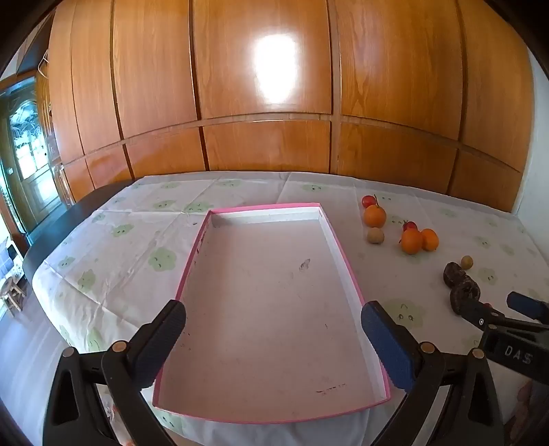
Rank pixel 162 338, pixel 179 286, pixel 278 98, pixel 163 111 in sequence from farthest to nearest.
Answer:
pixel 163 111 → pixel 278 98 → pixel 179 286 → pixel 162 338

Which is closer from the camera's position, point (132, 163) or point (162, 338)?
point (162, 338)

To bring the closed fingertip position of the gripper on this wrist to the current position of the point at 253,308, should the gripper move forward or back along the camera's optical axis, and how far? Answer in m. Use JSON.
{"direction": "forward", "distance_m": 0.088}

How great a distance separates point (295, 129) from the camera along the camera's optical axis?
1.617 feet

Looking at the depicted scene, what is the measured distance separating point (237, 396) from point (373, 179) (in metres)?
0.575

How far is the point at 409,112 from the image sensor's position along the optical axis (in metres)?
0.380

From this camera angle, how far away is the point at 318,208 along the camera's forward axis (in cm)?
33.2

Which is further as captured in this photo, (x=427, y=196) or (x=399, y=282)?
(x=427, y=196)

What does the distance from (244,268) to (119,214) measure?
405 mm

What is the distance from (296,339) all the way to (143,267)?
0.810 ft

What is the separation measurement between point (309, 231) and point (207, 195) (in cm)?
25.7

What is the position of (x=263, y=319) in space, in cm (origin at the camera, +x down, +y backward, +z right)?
(8.3, -20.7, -1.0)

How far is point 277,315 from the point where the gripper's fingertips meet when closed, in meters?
0.092

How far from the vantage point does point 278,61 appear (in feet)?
1.256

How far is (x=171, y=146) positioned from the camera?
58.8cm

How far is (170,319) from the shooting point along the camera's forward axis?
79 mm

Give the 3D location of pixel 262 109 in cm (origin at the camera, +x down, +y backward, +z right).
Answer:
(-33.7, -47.5, -2.8)

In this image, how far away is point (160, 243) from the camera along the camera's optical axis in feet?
1.065

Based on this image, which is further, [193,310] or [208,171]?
[208,171]

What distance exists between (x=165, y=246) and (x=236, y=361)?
0.760 ft

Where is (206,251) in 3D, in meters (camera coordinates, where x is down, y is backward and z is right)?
(0.019, -0.296, -0.097)

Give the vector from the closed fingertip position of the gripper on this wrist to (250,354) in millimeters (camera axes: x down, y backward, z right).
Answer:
(74, -45, -20)

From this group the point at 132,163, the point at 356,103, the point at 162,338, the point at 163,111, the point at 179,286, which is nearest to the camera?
the point at 162,338

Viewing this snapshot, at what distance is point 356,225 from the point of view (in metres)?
0.343

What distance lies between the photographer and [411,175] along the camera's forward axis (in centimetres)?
47.9

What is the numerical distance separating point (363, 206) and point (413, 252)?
15.3 centimetres

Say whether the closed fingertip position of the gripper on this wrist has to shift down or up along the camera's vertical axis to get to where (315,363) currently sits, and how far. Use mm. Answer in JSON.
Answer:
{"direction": "down", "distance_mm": 79}
